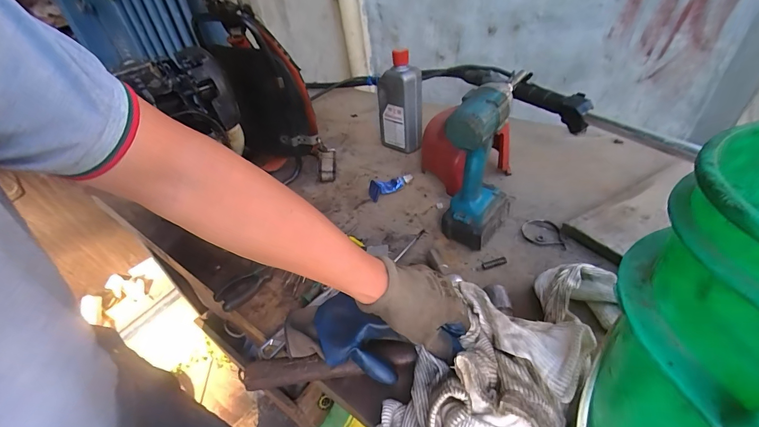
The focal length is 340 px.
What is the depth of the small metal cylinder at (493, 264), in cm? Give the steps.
Edge pixels: (480, 267), (506, 259)
True size parallel to the image plane ~ 4.4 cm
Size in pixels = sqrt((506 - 480)**2 + (267 - 259)**2) = 27 px
Distance from the camera = focal length * true size / size in pixels = 340 * 4.4 / 27 = 55.4 cm
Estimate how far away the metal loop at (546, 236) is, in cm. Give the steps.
Edge pixels: (520, 229), (562, 236)
True size parallel to the image plane ~ 7.2 cm
Size in pixels = sqrt((562 - 520)**2 + (236 - 229)**2) = 43 px
Distance from the camera = focal length * true size / size in pixels = 340 * 7.2 / 43 = 56.9 cm
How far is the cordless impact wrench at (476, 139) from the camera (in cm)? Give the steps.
Edge pixels: (496, 81), (469, 248)
True size parallel to the image plane ~ 26.6 cm
Size in pixels = sqrt((496 - 469)**2 + (248 - 81)**2) = 169 px
Distance from the camera = focal length * true size / size in pixels = 340 * 26.6 / 169 = 53.5 cm
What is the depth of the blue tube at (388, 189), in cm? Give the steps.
Edge pixels: (369, 195), (410, 174)
True size parallel to the image plane ~ 9.9 cm
Size in pixels = sqrt((410 - 369)**2 + (195 - 174)**2) = 46 px
Distance from the camera = focal length * true size / size in pixels = 340 * 9.9 / 46 = 73.2 cm
